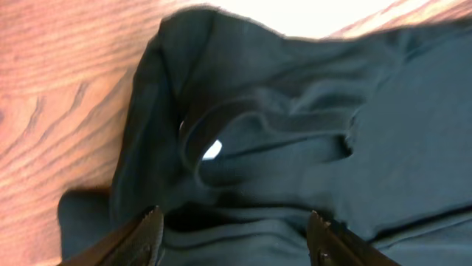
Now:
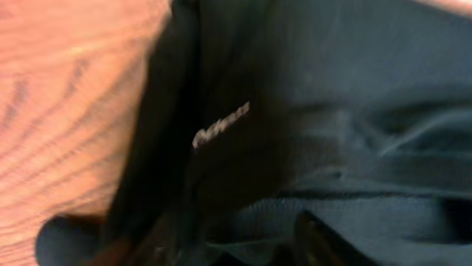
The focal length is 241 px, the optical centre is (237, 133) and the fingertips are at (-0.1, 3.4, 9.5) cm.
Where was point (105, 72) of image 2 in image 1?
[100, 89]
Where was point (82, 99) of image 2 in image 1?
[85, 107]
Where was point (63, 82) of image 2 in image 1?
[71, 97]
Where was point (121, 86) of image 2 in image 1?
[111, 98]
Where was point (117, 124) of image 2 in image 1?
[111, 122]
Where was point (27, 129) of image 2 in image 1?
[46, 130]
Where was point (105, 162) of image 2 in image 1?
[103, 148]
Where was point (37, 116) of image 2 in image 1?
[53, 121]
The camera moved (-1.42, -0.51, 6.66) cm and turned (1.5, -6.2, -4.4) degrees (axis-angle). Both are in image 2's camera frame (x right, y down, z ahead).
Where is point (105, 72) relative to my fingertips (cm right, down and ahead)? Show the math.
Match in image 1: (100, 89)
Lens distortion: small
Corrected for the turn = (100, 89) rotated by (-1.5, 6.2, 4.4) degrees = (136, 89)
Shift in x = 136 - 105 = 31 px
Pixels from centre = 136 - 237 = -101 px
Depth = (focal length · move right - pixels from centre · move ahead) / shift = (241 · (-1.42) - (-101) · 6.66) / 31 = (-342.22 - (-672.66)) / 31 = 330.44 / 31 = 10.7 cm
Right of the camera = (x - centre x) · depth / focal length = (105 - 237) · 10.7 / 241 = -5.9 cm
Down from the camera = (y - centre y) · depth / focal length = (72 - 133) · 10.7 / 241 = -2.7 cm
Offset = (right, down, depth) - fingertips = (-5.9, -2.7, 10.7) - (-0.1, 3.4, 9.5) = (-5.8, -6.1, 1.2) cm
Between the fingers? no
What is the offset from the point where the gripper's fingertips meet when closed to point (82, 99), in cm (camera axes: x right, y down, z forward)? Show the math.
Match in image 1: (85, 107)
Lens distortion: small
Corrected for the turn = (85, 107) rotated by (-1.5, 6.2, 4.4) degrees = (122, 105)
Shift in x = 122 - 82 = 40 px
Pixels from centre = 122 - 237 = -115 px
Depth = (focal length · move right - pixels from centre · move ahead) / shift = (241 · (-1.42) - (-115) · 6.66) / 40 = (-342.22 - (-765.9)) / 40 = 423.68 / 40 = 10.6 cm
Right of the camera = (x - centre x) · depth / focal length = (82 - 237) · 10.6 / 241 = -6.8 cm
Down from the camera = (y - centre y) · depth / focal length = (99 - 133) · 10.6 / 241 = -1.5 cm
Offset = (right, down, depth) - fingertips = (-6.8, -1.5, 10.6) - (-0.1, 3.4, 9.5) = (-6.7, -4.9, 1.1) cm
Between the fingers? no
